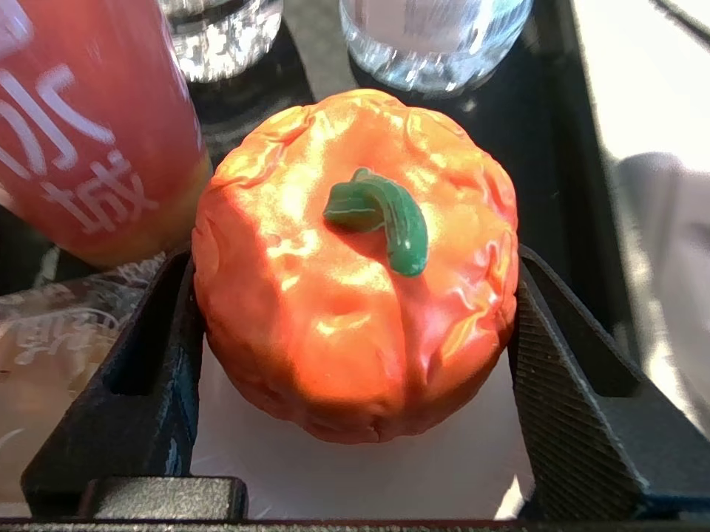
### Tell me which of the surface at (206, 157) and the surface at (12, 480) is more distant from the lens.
Probably the surface at (206, 157).

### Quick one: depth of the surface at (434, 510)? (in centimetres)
About 12.0 cm from the camera.

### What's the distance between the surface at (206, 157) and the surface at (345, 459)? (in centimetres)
Approximately 10.2 cm.

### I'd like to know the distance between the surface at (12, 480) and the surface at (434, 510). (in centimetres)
roughly 10.1 cm

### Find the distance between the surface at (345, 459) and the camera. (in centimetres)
12.3 cm, roughly.

